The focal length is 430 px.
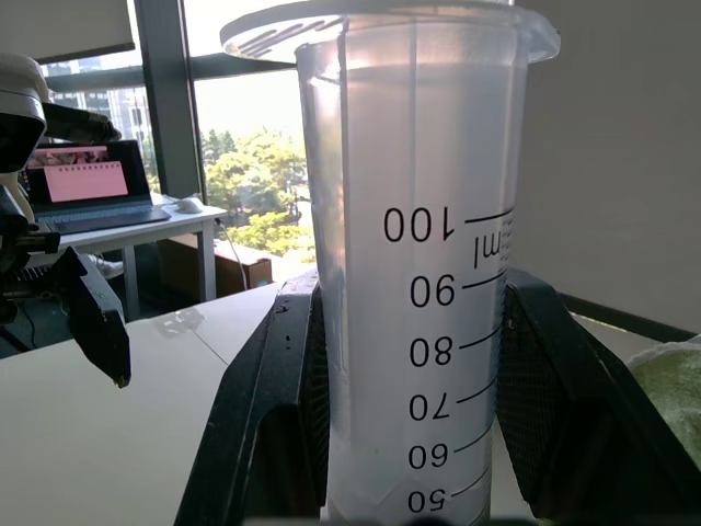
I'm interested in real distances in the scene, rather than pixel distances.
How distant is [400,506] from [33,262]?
0.211 meters

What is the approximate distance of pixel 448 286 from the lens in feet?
0.215

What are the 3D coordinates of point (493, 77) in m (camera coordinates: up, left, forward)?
(0.026, -0.021, 0.061)

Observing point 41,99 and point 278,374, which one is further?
point 41,99

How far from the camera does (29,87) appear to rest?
192 mm

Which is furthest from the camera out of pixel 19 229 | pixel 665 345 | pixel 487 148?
pixel 665 345

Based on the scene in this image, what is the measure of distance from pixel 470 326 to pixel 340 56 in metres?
0.045

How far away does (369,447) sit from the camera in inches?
3.05

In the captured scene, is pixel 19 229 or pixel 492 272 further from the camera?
pixel 19 229

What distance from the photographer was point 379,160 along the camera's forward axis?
0.202ft

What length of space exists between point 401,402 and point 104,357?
0.165 meters

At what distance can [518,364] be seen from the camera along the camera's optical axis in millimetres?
72

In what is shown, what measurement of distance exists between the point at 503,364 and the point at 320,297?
0.035 metres

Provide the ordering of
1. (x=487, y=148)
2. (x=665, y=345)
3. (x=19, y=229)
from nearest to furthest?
(x=487, y=148) → (x=19, y=229) → (x=665, y=345)

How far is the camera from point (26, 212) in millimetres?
206

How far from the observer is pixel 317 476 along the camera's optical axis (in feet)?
0.219

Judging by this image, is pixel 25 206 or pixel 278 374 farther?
pixel 25 206

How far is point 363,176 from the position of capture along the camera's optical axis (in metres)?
0.063

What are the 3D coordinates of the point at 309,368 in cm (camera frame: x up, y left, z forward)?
(-1.6, 0.5, 6.5)

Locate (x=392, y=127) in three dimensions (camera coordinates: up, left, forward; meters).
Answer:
(0.019, -0.007, 0.061)

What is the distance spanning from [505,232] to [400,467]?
4.5 cm

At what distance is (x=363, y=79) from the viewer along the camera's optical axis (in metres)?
0.061

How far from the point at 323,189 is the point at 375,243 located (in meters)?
0.012
